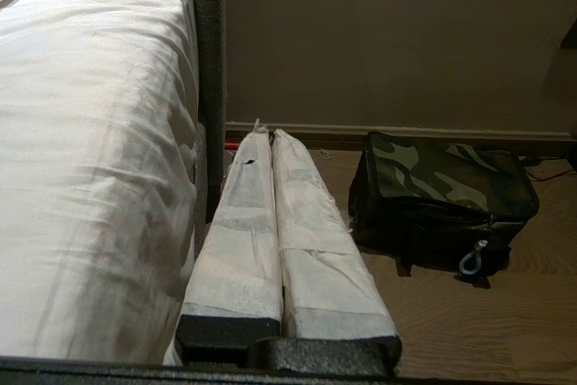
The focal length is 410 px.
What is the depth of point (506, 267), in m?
0.852
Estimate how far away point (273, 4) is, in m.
0.842
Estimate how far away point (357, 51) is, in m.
0.910
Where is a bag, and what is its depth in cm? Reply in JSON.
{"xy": [441, 195], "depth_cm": 76.4}
